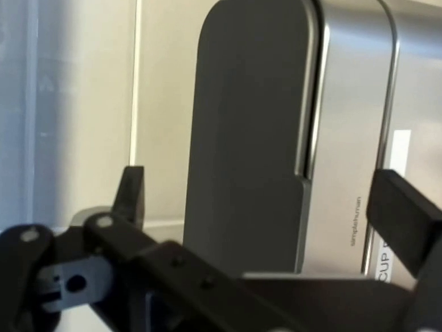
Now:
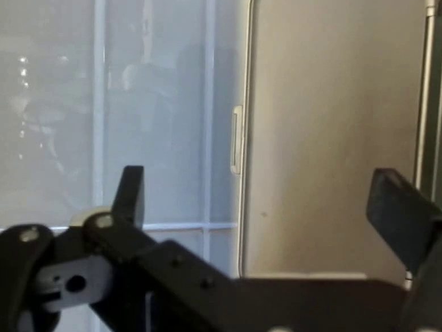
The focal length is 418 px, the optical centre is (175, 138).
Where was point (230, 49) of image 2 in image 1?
[54, 59]
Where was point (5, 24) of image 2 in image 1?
out of view
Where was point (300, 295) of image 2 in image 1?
on the gripper
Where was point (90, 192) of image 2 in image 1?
out of view
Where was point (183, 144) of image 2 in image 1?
[3, 153]
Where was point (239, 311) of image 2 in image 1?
on the gripper
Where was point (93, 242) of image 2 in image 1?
on the gripper
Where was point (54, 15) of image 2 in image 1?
out of view
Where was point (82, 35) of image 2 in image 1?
out of view
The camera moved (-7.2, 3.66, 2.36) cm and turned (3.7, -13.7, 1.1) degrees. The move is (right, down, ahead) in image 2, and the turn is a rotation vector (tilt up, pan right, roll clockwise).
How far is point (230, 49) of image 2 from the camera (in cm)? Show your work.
Same point in image 1: (54, 59)
Lens distortion: small
Corrected for the turn = (54, 59) rotated by (-3.7, 13.7, -1.1) degrees = (157, 91)
Disparity in x = 157 - 230 = -73 px
Pixels from centre = 157 - 175 = -18 px
Depth = (focal length * move right - pixels from centre * move ahead) / disparity = (418 * (-7.2) - (-18) * 2.36) / (-73) = (-3009.6 - (-42.48)) / (-73) = -2967.12 / (-73) = 40.6 cm
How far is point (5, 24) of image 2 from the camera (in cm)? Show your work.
Same point in image 1: out of view, so can't triangulate
Depth ~ 36.5 cm
